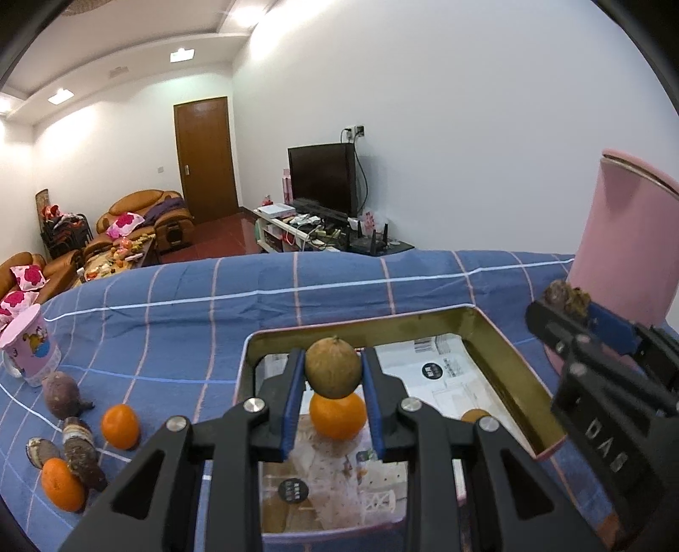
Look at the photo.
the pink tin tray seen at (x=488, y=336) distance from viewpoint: 192 mm
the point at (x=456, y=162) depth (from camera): 956 mm
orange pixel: (x=338, y=416)
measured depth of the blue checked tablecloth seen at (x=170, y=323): 243 mm
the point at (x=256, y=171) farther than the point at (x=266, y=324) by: 2796 mm
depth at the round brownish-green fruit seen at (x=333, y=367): 105 mm
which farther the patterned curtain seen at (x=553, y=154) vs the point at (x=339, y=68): patterned curtain not found
